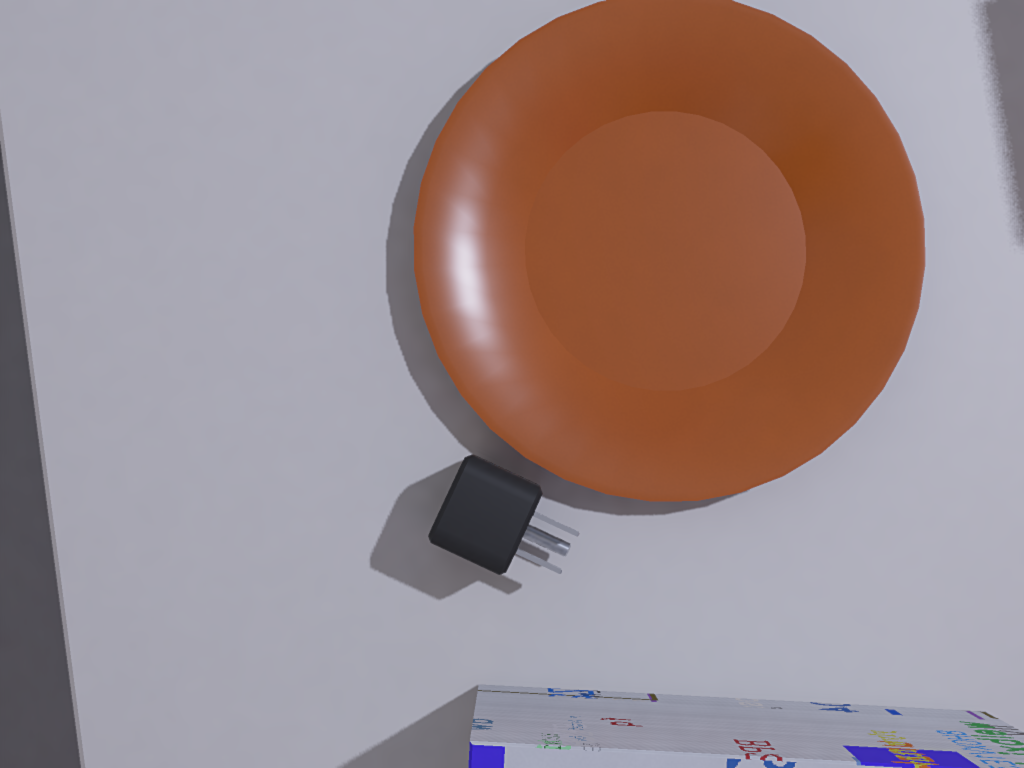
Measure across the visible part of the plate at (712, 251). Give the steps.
Real size ≈ 16.2 cm
Opposite edges: (414, 251), (924, 251)
Size in pixels = 924 - 414 = 510 px
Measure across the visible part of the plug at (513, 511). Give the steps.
Real size ≈ 3.0 cm
Opposite edges: (487, 569), (528, 480)
Size in pixels = sqrt((528 - 487)^2 + (569 - 480)^2) = 98 px
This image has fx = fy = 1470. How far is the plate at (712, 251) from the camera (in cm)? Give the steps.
Depth = focal length * real size / size in pixels = 1470 * 16.2 / 510 = 46.7 cm
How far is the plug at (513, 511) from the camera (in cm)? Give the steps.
Depth = focal length * real size / size in pixels = 1470 * 3.0 / 98 = 45.0 cm
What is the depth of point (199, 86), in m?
0.487
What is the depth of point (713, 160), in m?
0.481
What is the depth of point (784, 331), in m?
0.478
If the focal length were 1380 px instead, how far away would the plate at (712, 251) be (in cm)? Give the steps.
Depth = focal length * real size / size in pixels = 1380 * 16.2 / 510 = 43.8 cm
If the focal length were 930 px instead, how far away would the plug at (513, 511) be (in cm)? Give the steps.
Depth = focal length * real size / size in pixels = 930 * 3.0 / 98 = 28.5 cm
